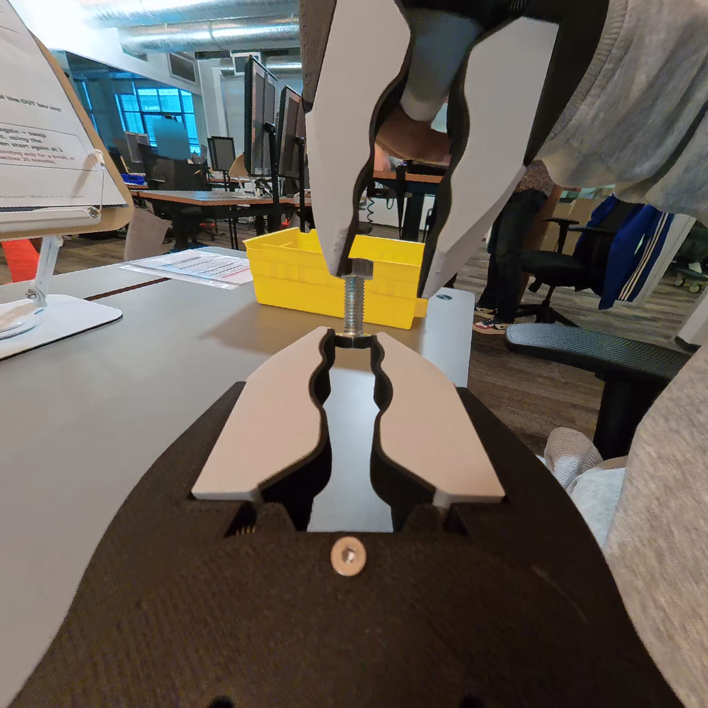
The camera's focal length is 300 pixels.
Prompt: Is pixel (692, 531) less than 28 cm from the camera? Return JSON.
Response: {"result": true}

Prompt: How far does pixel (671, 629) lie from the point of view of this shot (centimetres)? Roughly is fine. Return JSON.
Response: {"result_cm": 13}

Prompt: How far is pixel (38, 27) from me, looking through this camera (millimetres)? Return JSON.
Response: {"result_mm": 4481}

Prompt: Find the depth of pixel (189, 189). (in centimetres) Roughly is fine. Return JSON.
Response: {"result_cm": 331}

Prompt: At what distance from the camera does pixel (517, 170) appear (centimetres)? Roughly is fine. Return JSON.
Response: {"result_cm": 10}

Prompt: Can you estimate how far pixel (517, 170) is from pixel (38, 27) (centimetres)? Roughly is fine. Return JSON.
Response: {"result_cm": 812}

